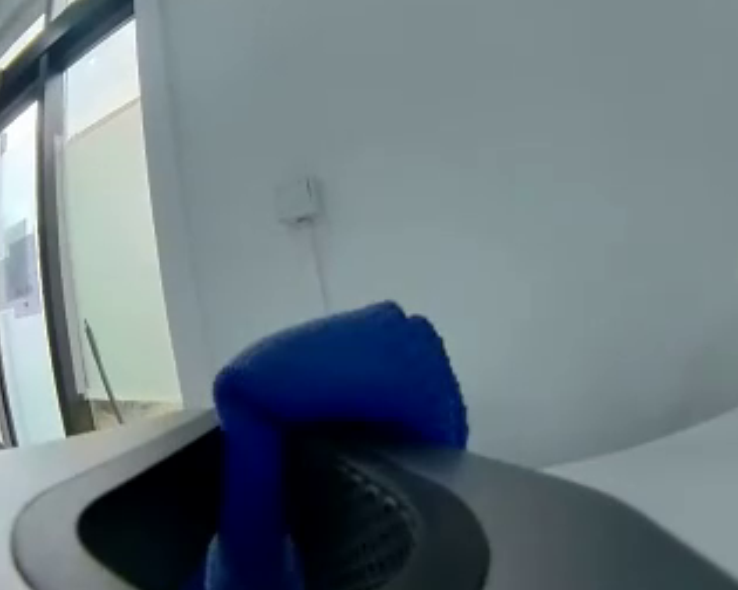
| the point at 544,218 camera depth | 59.6 cm |
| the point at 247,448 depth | 8.5 cm |
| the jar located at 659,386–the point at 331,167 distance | not in frame |
